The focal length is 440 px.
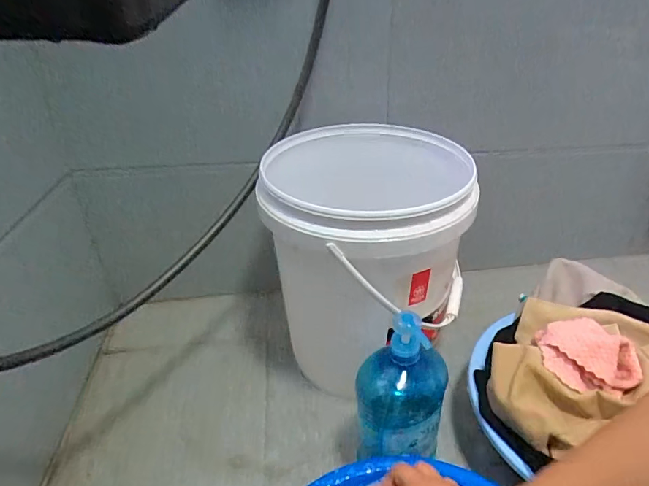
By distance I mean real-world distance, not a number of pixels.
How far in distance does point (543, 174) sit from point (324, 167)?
0.467 m

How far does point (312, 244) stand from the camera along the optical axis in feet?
1.720

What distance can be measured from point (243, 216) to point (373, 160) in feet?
0.801

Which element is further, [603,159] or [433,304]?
[603,159]

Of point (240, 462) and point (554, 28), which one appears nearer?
point (240, 462)

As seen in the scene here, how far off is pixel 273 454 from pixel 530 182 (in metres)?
0.684

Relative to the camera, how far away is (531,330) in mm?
646

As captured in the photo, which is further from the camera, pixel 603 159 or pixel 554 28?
pixel 603 159

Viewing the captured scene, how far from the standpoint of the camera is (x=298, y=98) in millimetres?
734

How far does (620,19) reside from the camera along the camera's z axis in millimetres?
746

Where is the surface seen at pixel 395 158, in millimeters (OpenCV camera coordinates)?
(116, -136, 708)

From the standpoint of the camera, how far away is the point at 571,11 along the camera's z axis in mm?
697

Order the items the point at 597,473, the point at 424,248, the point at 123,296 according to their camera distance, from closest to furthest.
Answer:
1. the point at 597,473
2. the point at 424,248
3. the point at 123,296

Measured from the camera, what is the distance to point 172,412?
0.681 meters

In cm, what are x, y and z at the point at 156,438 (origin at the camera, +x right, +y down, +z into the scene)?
(-23.4, 27.6, 65.1)

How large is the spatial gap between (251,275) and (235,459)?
306 millimetres

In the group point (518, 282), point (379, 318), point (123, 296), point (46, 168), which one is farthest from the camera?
point (518, 282)

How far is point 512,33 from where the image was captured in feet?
2.310

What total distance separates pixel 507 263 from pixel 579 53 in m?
0.455

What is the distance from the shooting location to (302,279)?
2.121 ft

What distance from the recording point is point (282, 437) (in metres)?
0.649

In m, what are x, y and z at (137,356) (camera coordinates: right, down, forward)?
(-0.308, 0.190, 0.774)

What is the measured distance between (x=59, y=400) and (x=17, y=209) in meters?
0.289
